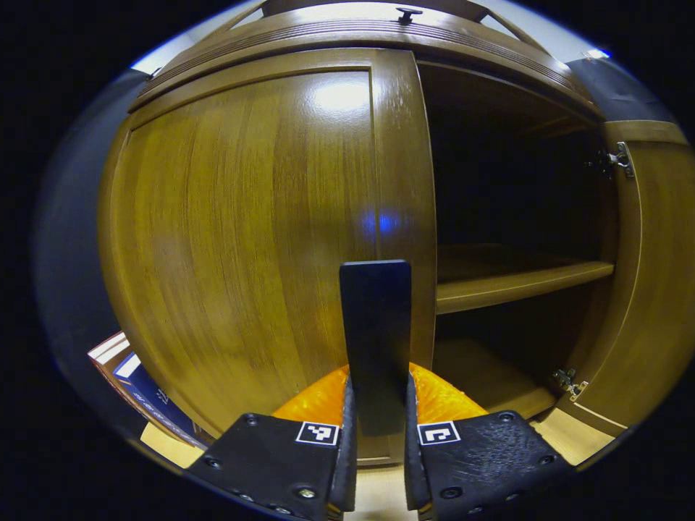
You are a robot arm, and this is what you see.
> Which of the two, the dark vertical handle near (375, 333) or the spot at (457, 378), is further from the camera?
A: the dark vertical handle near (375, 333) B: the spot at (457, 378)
B
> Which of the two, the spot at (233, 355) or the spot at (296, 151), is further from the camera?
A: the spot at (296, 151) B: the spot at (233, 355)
B
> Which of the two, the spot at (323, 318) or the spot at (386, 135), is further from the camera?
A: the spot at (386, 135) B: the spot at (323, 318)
B
